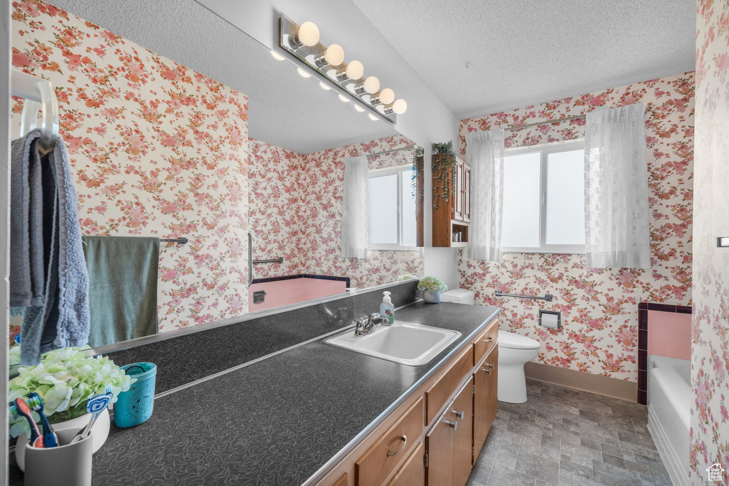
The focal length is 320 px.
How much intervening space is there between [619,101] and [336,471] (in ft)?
10.3

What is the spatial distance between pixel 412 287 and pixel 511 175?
1.55 metres

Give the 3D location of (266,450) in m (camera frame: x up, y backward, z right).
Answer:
(-0.44, -0.67, -0.21)

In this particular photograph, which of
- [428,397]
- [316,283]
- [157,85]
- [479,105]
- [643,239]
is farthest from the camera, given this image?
[479,105]

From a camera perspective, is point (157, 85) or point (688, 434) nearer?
point (157, 85)

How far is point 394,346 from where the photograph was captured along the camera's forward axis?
162 cm

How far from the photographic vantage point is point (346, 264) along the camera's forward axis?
157 cm

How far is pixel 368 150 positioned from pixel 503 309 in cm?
208

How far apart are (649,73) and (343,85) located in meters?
2.28

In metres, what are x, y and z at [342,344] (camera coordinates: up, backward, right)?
(-0.43, -1.33, -0.09)

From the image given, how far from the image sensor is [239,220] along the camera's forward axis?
1029 mm

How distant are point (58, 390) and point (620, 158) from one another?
318 centimetres

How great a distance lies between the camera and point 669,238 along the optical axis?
2.30 m

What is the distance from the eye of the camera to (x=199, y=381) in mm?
969

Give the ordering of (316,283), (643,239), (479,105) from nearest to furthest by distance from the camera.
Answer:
(316,283)
(643,239)
(479,105)

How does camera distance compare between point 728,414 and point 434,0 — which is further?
point 434,0

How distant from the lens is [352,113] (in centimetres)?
163

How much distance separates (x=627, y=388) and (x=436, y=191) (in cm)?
212

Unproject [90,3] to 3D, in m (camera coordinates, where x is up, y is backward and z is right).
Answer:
(0.53, -0.70, -0.61)

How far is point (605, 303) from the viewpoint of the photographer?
2520 millimetres

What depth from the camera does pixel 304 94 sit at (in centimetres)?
134

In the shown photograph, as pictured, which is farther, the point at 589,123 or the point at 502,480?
the point at 589,123

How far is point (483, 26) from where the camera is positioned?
181 centimetres
